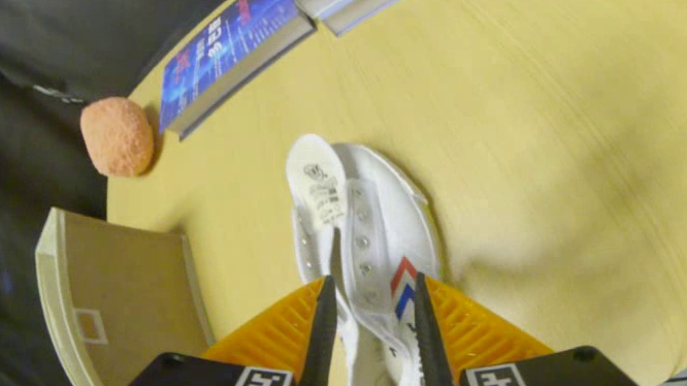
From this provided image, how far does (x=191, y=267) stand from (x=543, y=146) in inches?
15.15

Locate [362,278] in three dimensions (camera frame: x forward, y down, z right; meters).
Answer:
(0.177, 0.053, 0.009)

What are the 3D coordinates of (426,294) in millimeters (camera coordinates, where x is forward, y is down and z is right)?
(132, 49, 33)

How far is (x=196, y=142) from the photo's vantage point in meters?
0.421

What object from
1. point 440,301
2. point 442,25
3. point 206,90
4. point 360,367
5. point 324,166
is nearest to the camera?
point 440,301

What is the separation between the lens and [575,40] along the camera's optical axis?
191mm

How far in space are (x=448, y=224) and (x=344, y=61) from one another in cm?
21.0

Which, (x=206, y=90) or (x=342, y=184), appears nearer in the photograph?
(x=342, y=184)

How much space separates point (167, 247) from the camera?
0.352 m

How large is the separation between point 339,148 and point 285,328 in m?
0.147

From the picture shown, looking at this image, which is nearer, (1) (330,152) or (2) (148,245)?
(1) (330,152)

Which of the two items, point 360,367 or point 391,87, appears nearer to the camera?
point 360,367

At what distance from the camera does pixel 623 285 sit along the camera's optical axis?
148mm

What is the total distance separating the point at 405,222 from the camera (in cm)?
19.3

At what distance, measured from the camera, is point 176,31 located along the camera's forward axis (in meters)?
0.627

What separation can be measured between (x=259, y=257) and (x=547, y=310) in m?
0.252

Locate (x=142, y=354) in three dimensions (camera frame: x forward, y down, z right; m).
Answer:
(0.247, 0.184, -0.197)

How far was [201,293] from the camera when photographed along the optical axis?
1.174 ft

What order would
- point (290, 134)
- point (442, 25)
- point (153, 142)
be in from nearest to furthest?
point (442, 25) < point (290, 134) < point (153, 142)

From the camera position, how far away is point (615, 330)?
143mm

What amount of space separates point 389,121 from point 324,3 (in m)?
0.168

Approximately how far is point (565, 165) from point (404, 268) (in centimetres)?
12.9

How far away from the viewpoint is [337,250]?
0.661 ft
